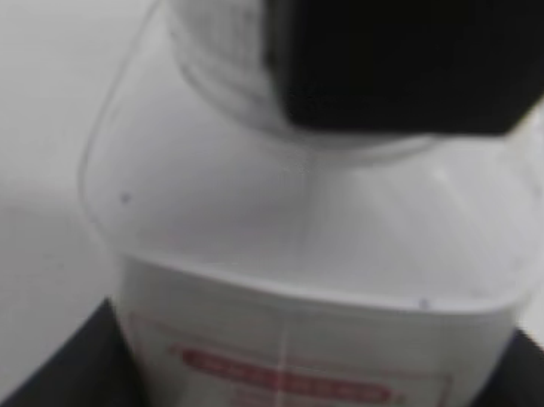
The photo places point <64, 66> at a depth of twenty-one centimetres.
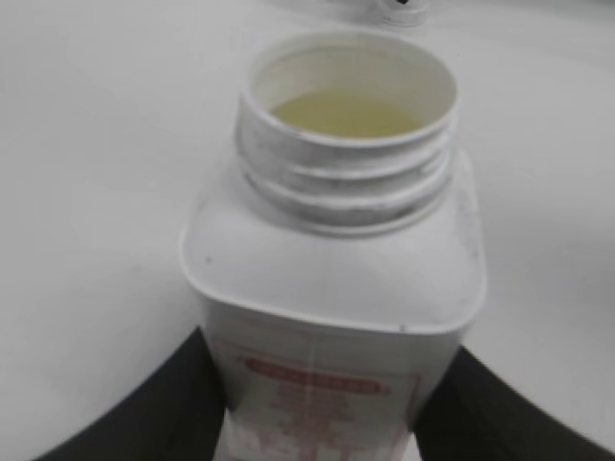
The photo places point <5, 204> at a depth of eighteen centimetres.
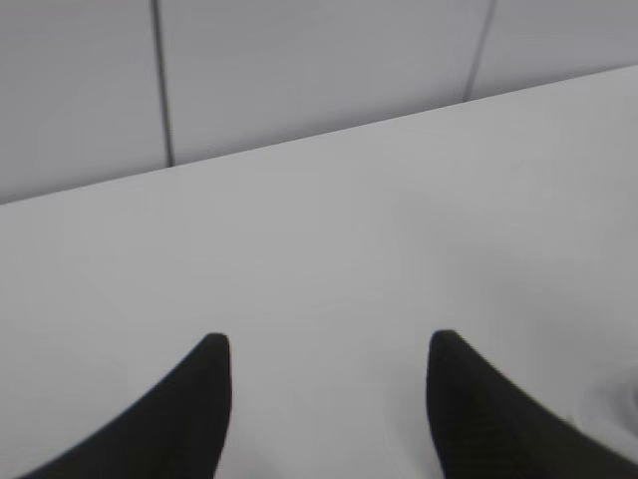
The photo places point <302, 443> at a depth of twenty-four centimetres.
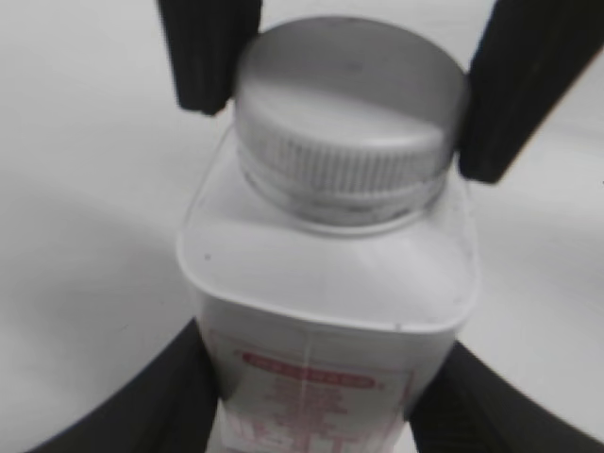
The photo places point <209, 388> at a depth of eleven centimetres.
